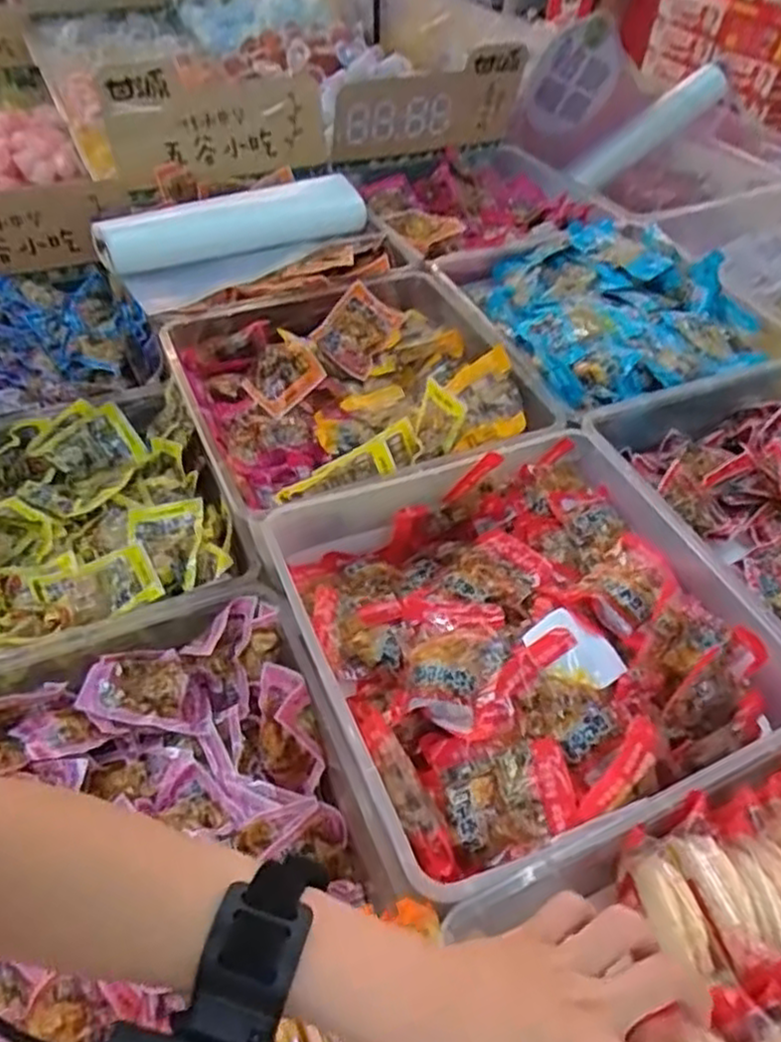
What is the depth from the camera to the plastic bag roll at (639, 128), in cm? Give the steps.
Opposite edges: (579, 183), (725, 72)
Actual size across the view ~ 28.6 cm
Size in pixels = sqrt((725 - 579)**2 + (183 - 72)**2) = 183 px
Focal length ~ 730 px
Depth = focal length * actual size / size in pixels = 730 * 28.6 / 183 = 114.1 cm
